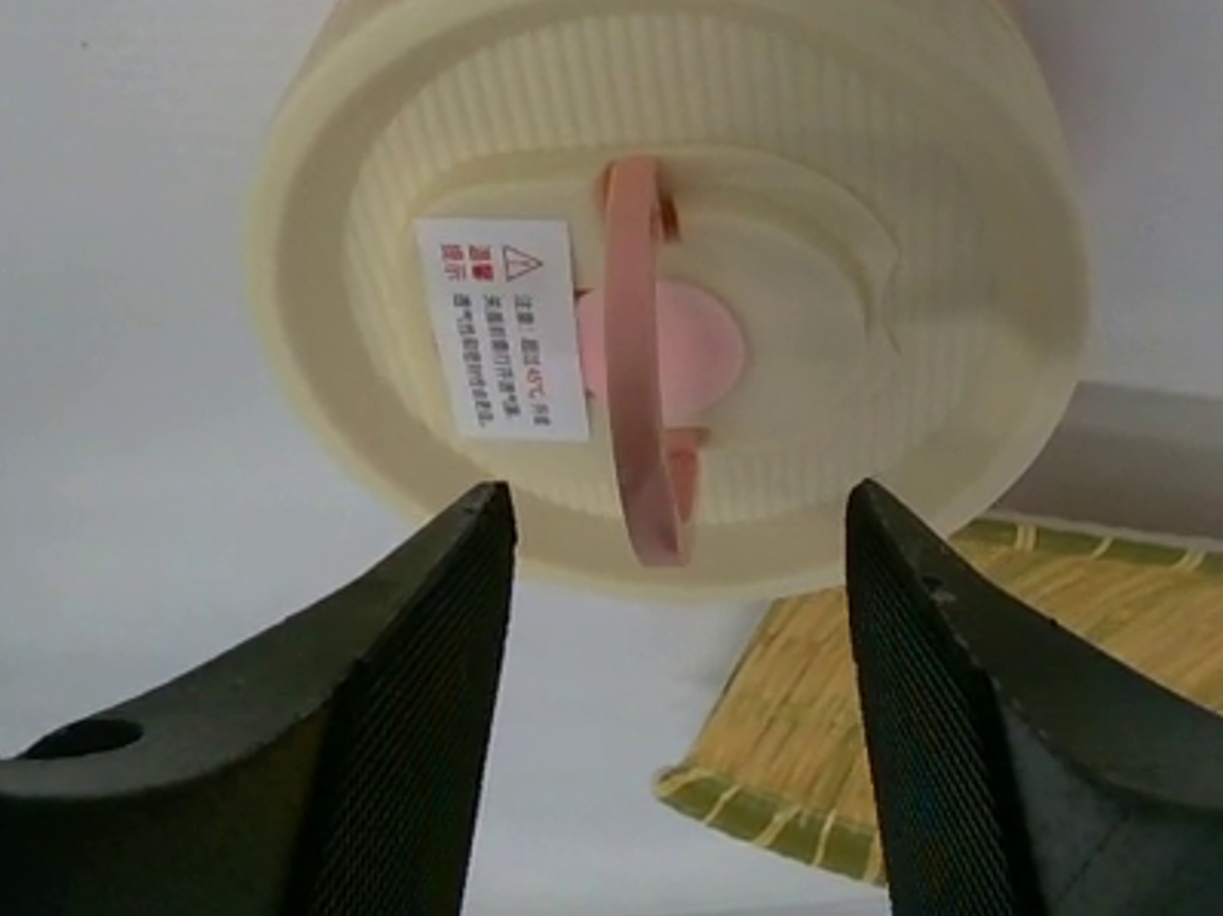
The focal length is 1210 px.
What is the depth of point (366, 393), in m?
0.178
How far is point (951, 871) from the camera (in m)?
0.090
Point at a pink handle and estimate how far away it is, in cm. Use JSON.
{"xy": [657, 467], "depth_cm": 14.2}
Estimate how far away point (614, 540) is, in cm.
20.2
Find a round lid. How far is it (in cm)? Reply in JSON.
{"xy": [663, 209], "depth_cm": 15.6}
